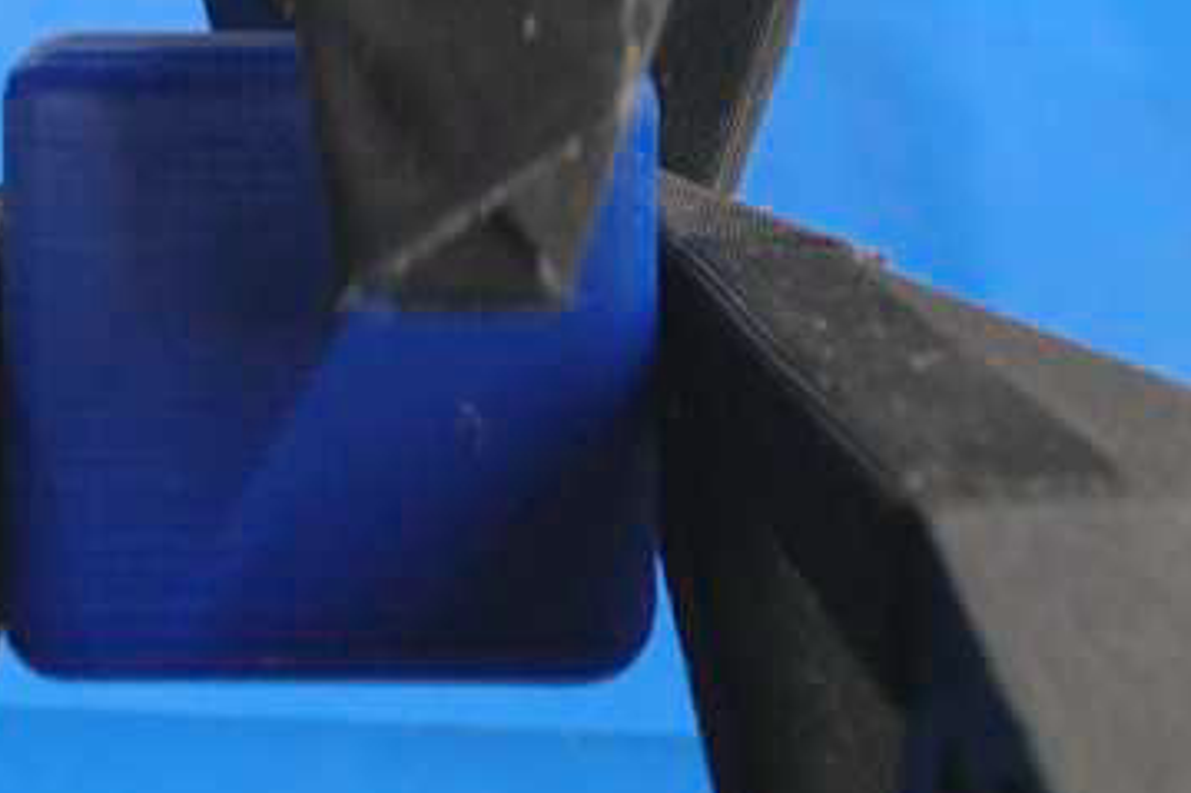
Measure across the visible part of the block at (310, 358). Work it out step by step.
True size ≈ 4.1 cm
Opposite edges: (4, 358), (651, 358)
Size in the image = 651 − 4 = 647 px
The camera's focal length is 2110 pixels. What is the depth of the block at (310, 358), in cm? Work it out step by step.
Distance = focal length × true size ÷ size in the image = 2110 × 4.1 ÷ 647 = 13.4 cm
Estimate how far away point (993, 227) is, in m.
0.509
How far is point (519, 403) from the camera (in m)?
0.131
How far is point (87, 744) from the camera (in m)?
0.417
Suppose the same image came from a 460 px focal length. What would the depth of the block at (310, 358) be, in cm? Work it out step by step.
Distance = focal length × true size ÷ size in the image = 460 × 4.1 ÷ 647 = 2.9 cm
